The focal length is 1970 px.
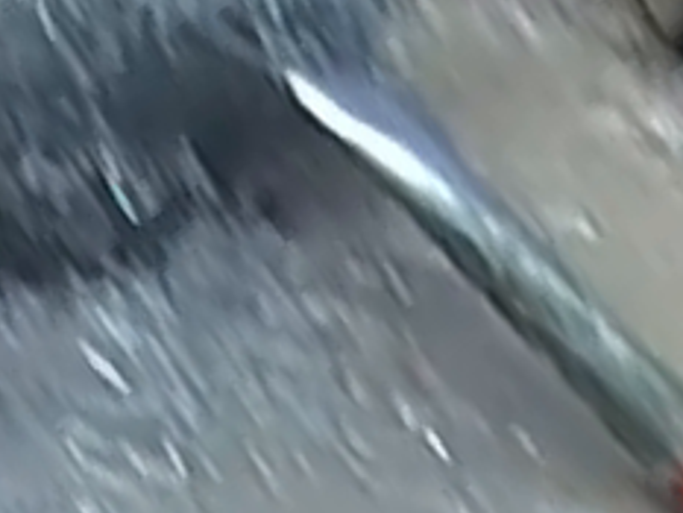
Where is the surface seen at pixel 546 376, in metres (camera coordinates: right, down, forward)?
(0.064, 0.038, 0.627)

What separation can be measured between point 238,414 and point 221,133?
10.1 centimetres

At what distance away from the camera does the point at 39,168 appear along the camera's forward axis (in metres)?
0.660

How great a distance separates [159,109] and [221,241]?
0.054 m

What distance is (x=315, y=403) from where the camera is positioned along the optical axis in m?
0.629

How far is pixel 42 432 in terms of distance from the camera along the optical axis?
62.0cm

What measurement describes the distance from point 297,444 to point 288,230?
0.314ft

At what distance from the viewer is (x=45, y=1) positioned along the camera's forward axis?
64.9 centimetres

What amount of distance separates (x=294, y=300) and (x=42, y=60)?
11.7 cm

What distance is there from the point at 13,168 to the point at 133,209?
0.142 feet

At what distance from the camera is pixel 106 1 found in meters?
0.653

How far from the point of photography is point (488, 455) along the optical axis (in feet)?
2.000

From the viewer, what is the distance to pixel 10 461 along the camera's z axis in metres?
0.608

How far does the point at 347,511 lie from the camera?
1.946 feet

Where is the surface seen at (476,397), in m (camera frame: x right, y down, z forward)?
(0.042, 0.045, 0.630)

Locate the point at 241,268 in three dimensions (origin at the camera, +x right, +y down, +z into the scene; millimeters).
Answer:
(-34, 4, 679)

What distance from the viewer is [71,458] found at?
2.007 ft
